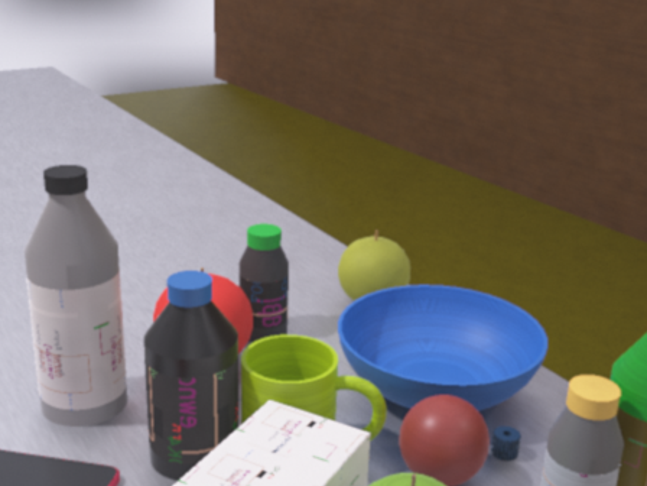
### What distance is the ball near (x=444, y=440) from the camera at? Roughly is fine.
24 inches

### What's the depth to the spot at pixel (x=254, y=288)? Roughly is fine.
31 inches

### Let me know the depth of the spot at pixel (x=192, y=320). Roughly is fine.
24 inches

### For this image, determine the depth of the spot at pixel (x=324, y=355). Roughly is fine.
26 inches

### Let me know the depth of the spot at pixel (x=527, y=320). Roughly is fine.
30 inches

